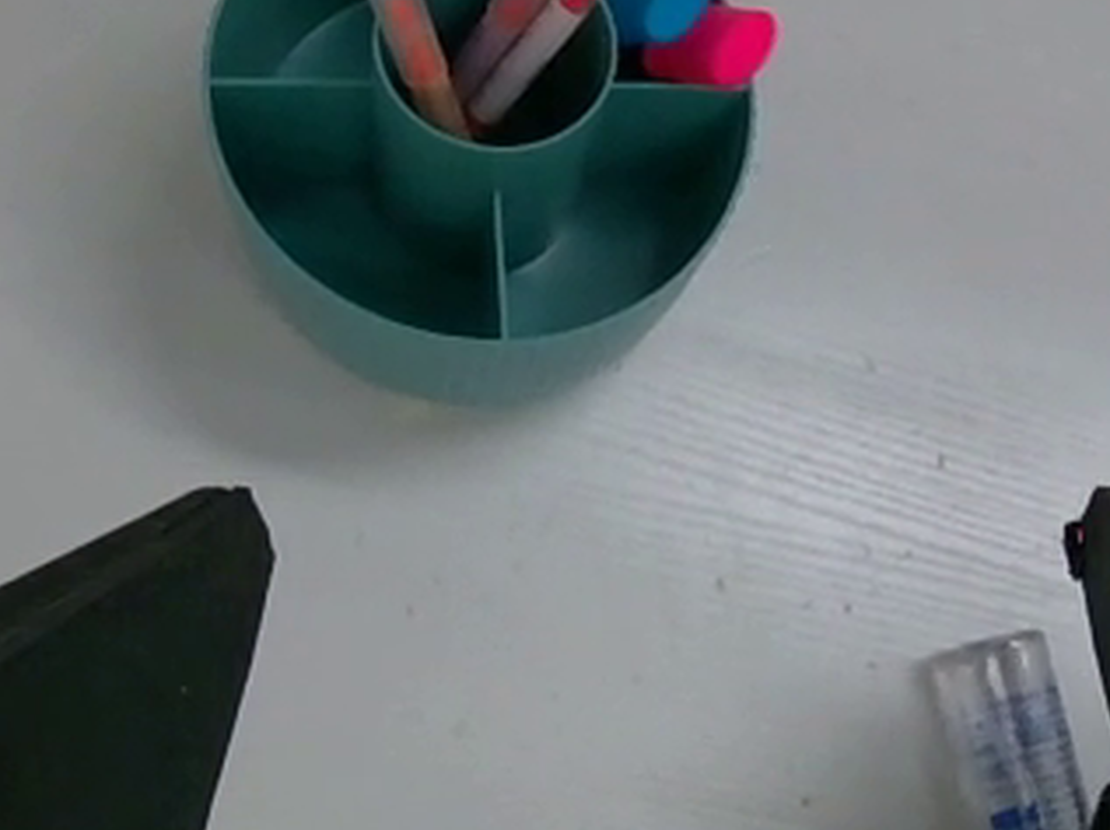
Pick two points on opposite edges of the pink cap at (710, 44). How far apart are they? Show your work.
Physical size ≈ 2.3 cm
Edge pixels: (705, 87), (715, 3)
Size in the image = √((715 − 705)² + (87 − 3)²) = 85 px
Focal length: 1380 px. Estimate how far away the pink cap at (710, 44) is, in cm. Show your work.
Distance from the camera = focal length × physical size ÷ size in the image = 1380 × 2.3 ÷ 85 = 37.3 cm
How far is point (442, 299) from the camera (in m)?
0.417
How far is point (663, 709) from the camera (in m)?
0.430
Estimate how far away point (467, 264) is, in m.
0.408
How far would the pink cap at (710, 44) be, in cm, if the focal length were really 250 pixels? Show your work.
Distance from the camera = focal length × physical size ÷ size in the image = 250 × 2.3 ÷ 85 = 6.8 cm
